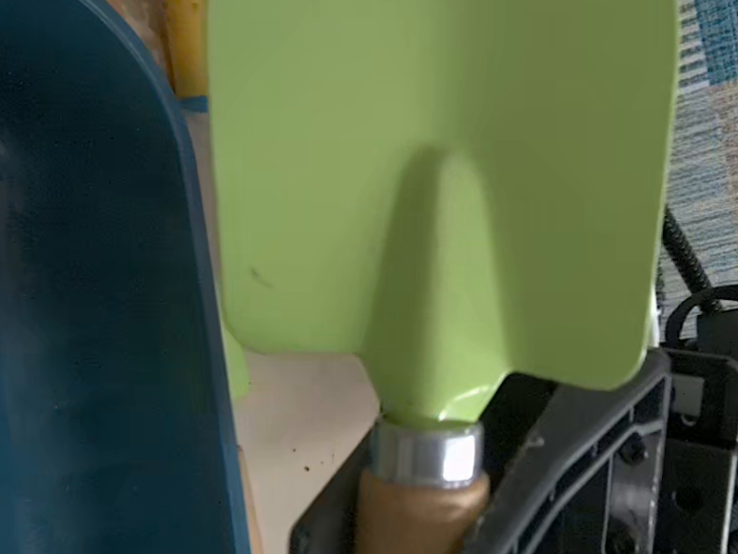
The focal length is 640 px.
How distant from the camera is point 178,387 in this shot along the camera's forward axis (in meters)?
0.23

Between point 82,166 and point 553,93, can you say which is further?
point 82,166

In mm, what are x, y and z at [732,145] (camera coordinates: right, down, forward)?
(375, -131, 602)

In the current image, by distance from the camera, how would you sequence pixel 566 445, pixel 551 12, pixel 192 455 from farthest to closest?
pixel 192 455
pixel 566 445
pixel 551 12

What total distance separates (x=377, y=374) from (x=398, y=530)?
2.5 cm

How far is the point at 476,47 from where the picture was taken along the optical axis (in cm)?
9.7

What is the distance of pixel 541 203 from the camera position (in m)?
0.10

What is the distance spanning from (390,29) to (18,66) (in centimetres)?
18.5

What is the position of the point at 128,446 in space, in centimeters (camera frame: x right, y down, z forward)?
(-7.8, 5.6, 24.2)

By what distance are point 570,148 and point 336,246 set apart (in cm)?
4.2

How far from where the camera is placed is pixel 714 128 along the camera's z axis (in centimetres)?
60.9

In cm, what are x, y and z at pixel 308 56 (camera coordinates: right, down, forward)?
(-0.7, -3.0, 10.2)

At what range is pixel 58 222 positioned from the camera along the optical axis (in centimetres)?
25.6

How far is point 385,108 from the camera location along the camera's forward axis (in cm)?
10.4

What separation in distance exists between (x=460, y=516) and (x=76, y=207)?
0.19m

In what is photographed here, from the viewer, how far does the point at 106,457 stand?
0.807 ft

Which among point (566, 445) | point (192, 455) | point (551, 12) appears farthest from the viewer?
point (192, 455)

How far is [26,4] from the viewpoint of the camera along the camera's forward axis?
22.7 cm

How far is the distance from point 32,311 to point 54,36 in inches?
3.37

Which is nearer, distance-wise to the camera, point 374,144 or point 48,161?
point 374,144

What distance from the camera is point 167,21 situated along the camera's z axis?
335 mm

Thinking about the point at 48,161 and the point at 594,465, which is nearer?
the point at 594,465

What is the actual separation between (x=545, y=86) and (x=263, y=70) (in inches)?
1.63
